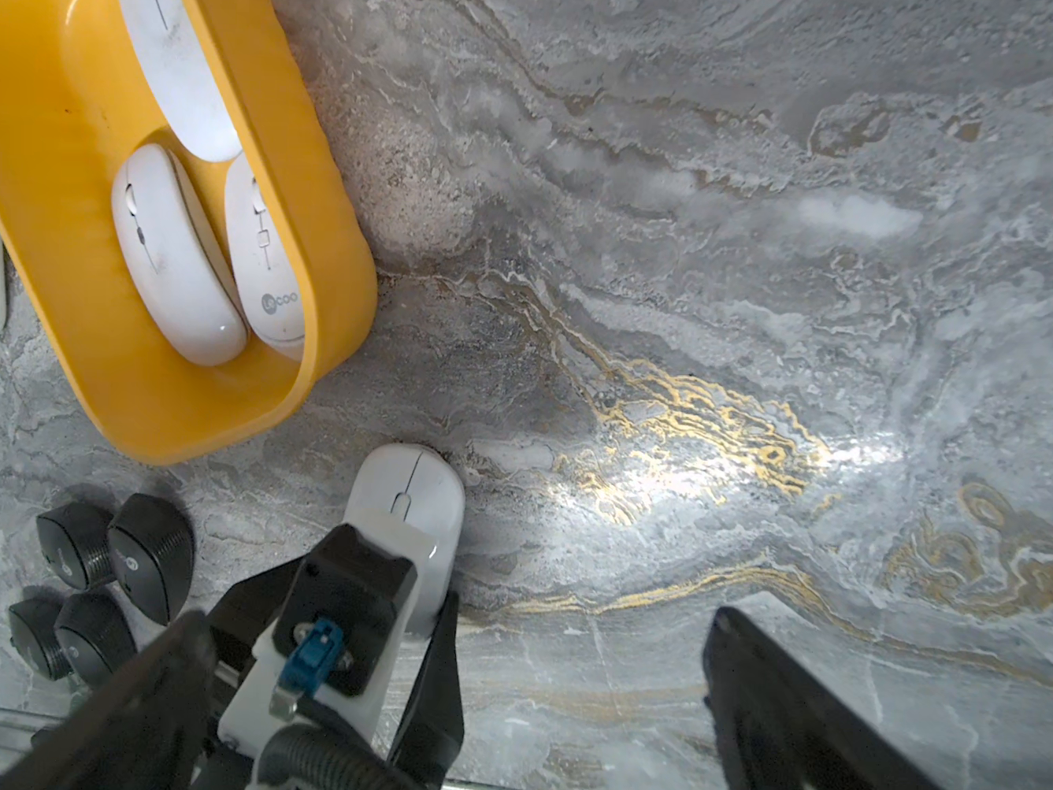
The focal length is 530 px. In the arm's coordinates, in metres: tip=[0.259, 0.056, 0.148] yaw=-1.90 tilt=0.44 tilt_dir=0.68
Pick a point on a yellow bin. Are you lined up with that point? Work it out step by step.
Yellow bin: pixel (3, 124)
Going straight down, the gripper lands at: (596, 392)
Offset right in the image ≈ -0.297 m
Offset up in the image ≈ 0.108 m
Image right, in the arm's axes = (cos(yaw), sin(yaw)) = (cos(-1.90), sin(-1.90)) = (-0.323, -0.946)
Image up, in the arm's axes = (-sin(yaw), cos(yaw)) = (0.946, -0.323)
Move = offset right × image right + offset up × image up = -0.297 × (-0.323, -0.946) + 0.108 × (0.946, -0.323) = (0.198, 0.246) m
Target = tip + move = (0.259, 0.056) + (0.198, 0.246) = (0.457, 0.302) m
Length of the move = √(0.198² + 0.246²) = 0.316 m
Lined up (within 0.02 m)? 0.316 ≥ 0.02, so no
